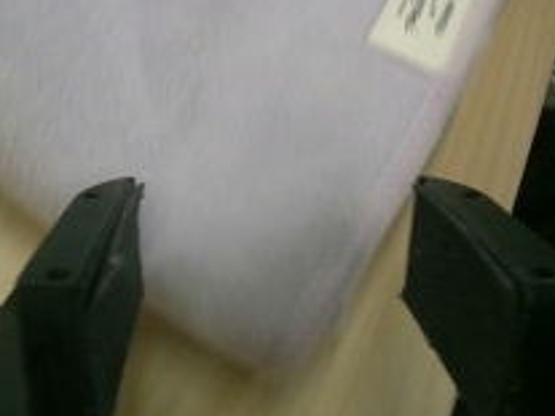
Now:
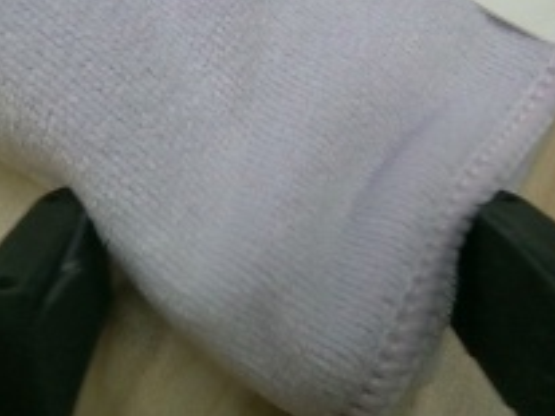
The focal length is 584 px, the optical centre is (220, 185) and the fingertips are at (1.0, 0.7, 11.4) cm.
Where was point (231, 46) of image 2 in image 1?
[181, 91]
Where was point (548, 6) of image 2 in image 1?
[427, 49]
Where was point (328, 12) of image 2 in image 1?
[253, 58]
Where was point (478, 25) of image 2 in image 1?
[376, 63]
